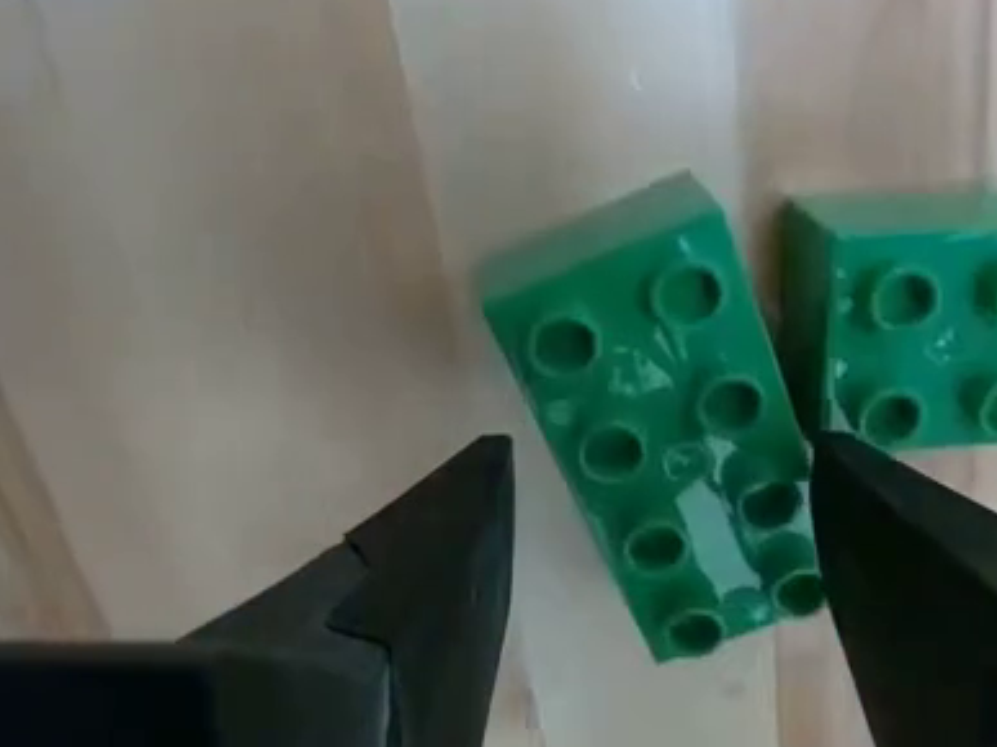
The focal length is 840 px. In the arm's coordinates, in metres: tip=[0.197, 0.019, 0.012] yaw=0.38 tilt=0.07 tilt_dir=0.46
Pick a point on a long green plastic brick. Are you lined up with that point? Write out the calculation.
Long green plastic brick: at (660, 482)
Going straight down, the gripper lands at: (661, 465)
Offset right in the image ~ 0.000 m
Offset up in the image ~ -0.002 m
Image right, in the arm's axes = (cos(yaw), sin(yaw)) = (cos(0.38), sin(0.38)) = (0.929, 0.371)
Image up, in the arm's axes = (-sin(yaw), cos(yaw)) = (-0.371, 0.929)
Move = offset right * image right + offset up * image up = 0.000 * (0.929, 0.371) + (-0.002) * (-0.371, 0.929) = (0.001, -0.002) m
Target = tip + move = (0.197, 0.019) + (0.001, -0.002) = (0.198, 0.017) m
Length of the move = sqrt(0.001**2 + (-0.002)**2) = 0.002 m
Lined up (within 0.02 m)? 0.002 < 0.02, so yes
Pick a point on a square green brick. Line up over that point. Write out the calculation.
Square green brick: at (933, 346)
Going straight down, the gripper lands at: (661, 465)
Offset right in the image ~ 0.036 m
Offset up in the image ~ 0.016 m
Image right, in the arm's axes = (cos(yaw), sin(yaw)) = (cos(0.38), sin(0.38)) = (0.929, 0.371)
Image up, in the arm's axes = (-sin(yaw), cos(yaw)) = (-0.371, 0.929)
Move = offset right * image right + offset up * image up = 0.036 * (0.929, 0.371) + 0.016 * (-0.371, 0.929) = (0.028, 0.028) m
Target = tip + move = (0.197, 0.019) + (0.028, 0.028) = (0.225, 0.047) m
Length of the move = sqrt(0.028**2 + 0.028**2) = 0.040 m
Lined up to begin with (within 0.02 m)? 0.040 >= 0.02, so no
